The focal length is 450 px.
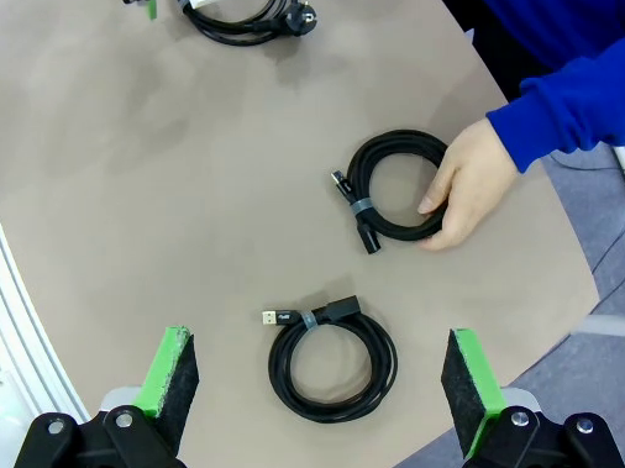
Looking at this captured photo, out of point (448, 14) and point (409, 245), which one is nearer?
point (409, 245)

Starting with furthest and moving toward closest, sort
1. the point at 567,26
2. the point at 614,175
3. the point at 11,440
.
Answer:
1. the point at 614,175
2. the point at 567,26
3. the point at 11,440

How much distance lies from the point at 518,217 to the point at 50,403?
0.66m

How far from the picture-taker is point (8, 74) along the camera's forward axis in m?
0.42

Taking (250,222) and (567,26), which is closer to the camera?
(250,222)

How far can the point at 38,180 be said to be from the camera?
0.41 m

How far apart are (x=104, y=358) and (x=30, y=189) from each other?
0.20 m

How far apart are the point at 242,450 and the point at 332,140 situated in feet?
1.11

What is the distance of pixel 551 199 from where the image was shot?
0.51 m

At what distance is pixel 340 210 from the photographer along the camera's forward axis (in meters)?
0.46

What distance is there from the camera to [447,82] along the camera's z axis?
503 millimetres

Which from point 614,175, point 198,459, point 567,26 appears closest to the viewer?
point 198,459

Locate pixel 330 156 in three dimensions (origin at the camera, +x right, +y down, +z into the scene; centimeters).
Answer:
(1.9, -8.2, 46.8)

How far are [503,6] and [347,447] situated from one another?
66.6 cm

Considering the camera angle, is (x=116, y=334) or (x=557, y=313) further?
(x=557, y=313)

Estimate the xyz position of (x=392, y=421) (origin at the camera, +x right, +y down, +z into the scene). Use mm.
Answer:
(86, 202, 447)

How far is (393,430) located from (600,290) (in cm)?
152.3

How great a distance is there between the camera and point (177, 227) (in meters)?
0.43

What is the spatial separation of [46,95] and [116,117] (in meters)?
0.10

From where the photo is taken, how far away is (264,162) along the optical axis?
45.6cm

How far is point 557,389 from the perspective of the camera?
4.727ft

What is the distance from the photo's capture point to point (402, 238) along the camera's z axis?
18.08 inches

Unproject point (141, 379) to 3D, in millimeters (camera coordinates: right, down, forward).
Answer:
(-171, 147, 411)
